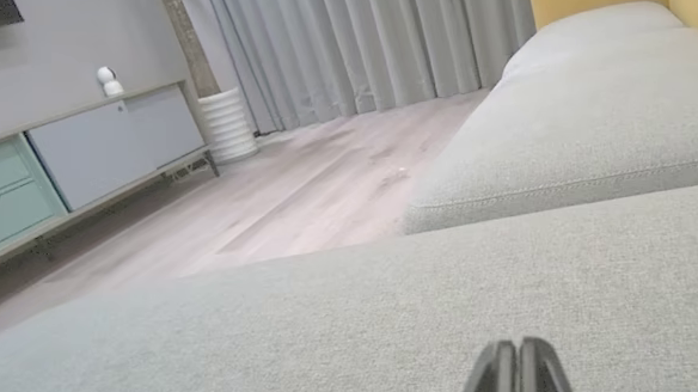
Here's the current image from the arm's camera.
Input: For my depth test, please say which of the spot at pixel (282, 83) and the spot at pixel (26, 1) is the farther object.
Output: spot at pixel (282, 83)
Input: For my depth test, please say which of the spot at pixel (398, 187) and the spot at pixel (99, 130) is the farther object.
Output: spot at pixel (99, 130)
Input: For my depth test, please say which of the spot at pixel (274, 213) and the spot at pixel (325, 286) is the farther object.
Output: spot at pixel (274, 213)
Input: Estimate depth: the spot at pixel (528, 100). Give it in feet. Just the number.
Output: 3
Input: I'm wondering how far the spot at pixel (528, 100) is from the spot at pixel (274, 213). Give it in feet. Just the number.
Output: 5
